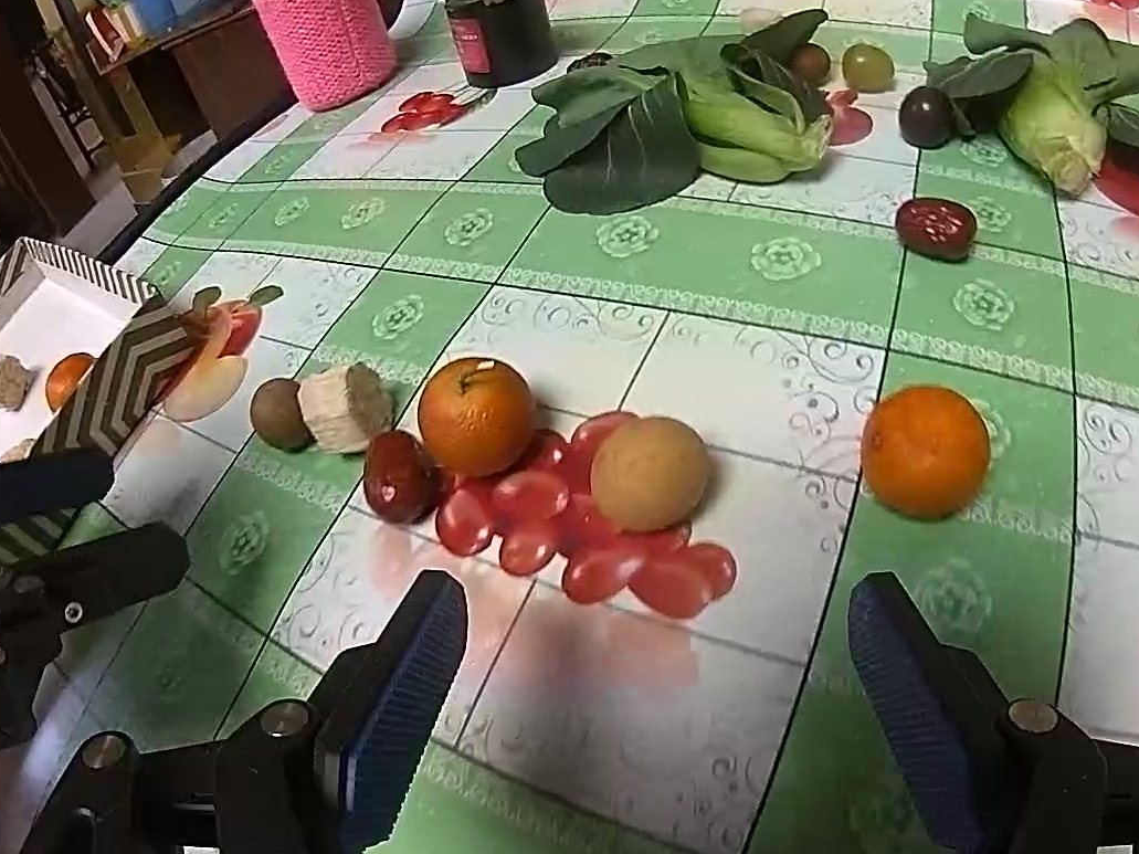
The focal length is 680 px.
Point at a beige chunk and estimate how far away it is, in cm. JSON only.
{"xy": [346, 403], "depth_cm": 17.9}
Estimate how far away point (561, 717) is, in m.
0.138
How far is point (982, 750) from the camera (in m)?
0.068
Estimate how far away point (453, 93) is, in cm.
36.3
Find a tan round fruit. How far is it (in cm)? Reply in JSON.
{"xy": [652, 468], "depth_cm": 14.9}
